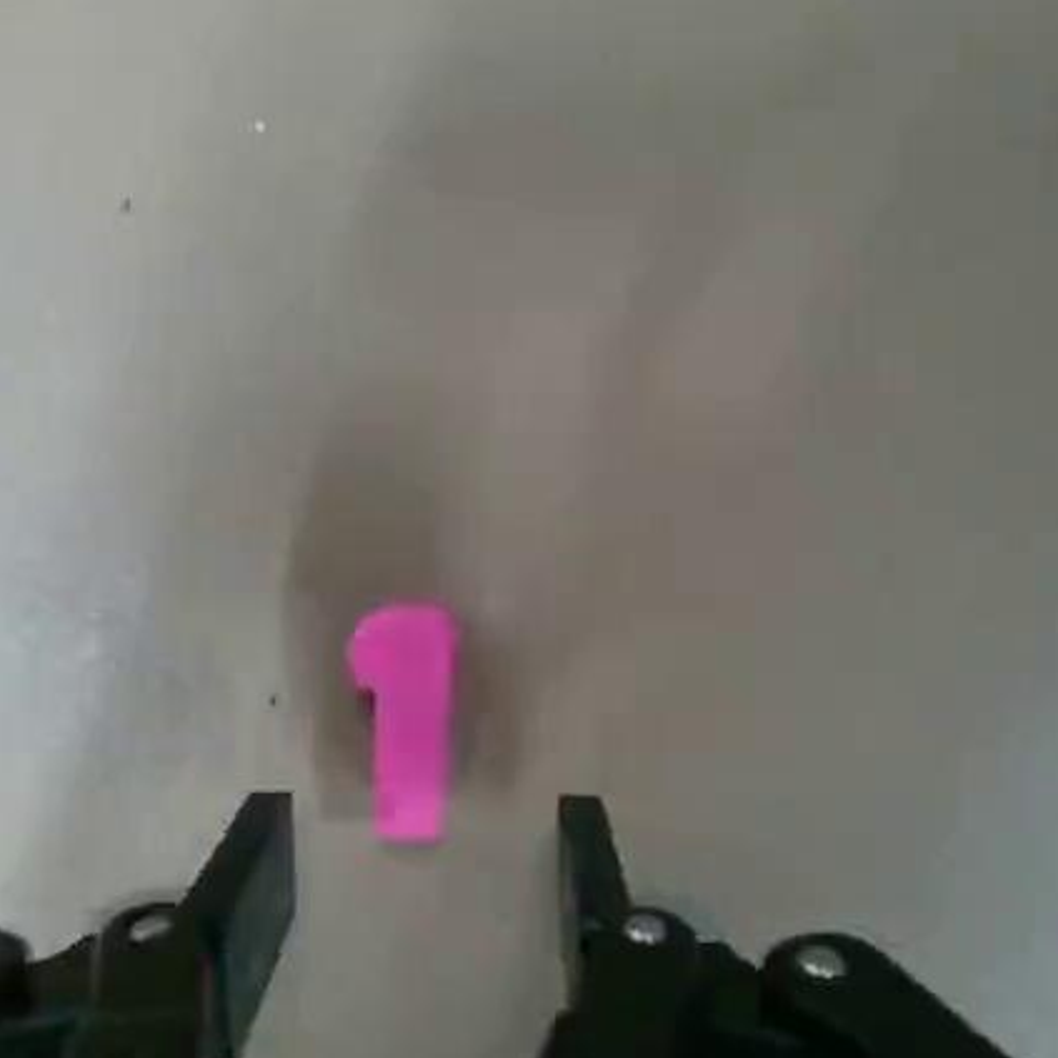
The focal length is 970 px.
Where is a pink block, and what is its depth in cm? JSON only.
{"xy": [406, 644], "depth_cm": 15.8}
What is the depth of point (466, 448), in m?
0.161
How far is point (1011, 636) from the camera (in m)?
0.163
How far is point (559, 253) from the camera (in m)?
0.153
